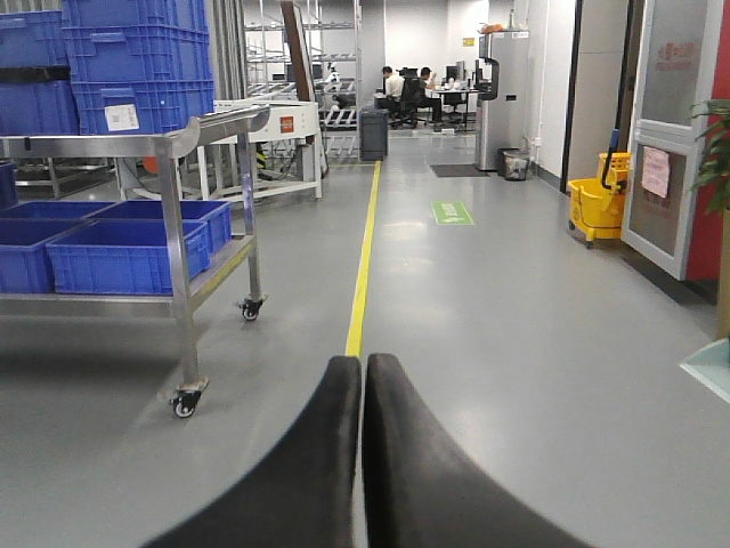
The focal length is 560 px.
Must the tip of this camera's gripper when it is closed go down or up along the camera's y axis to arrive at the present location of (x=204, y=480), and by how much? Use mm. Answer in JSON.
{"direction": "down", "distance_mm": 571}

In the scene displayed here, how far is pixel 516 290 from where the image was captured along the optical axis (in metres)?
2.77

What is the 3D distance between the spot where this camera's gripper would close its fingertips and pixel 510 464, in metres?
1.60

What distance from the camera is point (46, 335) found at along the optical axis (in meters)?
2.37

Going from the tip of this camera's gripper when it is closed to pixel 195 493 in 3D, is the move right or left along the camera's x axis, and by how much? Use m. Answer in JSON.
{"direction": "left", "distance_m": 0.436}

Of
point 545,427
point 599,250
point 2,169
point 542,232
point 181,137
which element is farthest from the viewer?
point 542,232

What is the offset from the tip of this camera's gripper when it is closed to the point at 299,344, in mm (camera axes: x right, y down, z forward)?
(-263, 327, 2145)

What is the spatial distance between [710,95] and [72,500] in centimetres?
271.2

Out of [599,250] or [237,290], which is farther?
[599,250]

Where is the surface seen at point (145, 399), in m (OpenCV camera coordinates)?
(-0.733, 0.481, 1.898)

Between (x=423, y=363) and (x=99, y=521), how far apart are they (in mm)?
1152

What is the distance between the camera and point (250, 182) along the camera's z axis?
91.01 inches

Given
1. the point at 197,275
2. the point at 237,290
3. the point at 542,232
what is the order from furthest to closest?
the point at 542,232, the point at 237,290, the point at 197,275

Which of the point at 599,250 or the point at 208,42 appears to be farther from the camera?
the point at 599,250

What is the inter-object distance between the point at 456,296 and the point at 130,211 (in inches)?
58.78

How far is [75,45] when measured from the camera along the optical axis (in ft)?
5.50

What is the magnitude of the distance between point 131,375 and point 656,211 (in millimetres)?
2507

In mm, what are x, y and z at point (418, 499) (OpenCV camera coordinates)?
(6, 29, 68)

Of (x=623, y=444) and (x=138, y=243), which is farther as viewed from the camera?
(x=138, y=243)

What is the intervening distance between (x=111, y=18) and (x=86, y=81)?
0.20 metres

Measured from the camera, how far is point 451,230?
3823 millimetres

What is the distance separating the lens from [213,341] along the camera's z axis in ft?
7.53

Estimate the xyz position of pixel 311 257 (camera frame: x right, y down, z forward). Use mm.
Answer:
(-312, 12, 3315)

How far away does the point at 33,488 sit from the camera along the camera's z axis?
1492mm

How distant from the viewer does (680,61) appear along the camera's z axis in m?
2.60

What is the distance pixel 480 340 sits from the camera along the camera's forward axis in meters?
2.27

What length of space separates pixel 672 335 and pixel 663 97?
118.8 centimetres
